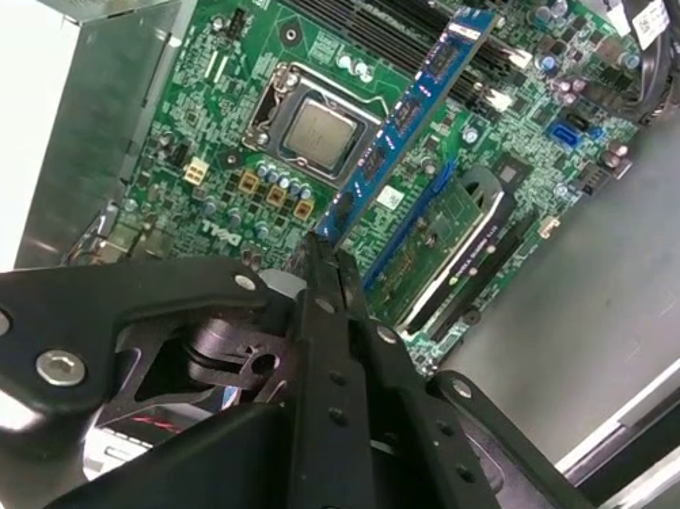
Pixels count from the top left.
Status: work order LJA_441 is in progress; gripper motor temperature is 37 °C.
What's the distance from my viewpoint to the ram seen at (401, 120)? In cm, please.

17.5

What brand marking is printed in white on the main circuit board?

The main circuit board bears the word "DELL" in white lettering.

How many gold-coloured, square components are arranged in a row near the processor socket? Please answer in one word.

Three

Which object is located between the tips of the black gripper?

A blue memory module

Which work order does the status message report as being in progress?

Work order LJA_441

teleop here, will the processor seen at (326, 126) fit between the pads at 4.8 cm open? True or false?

True.

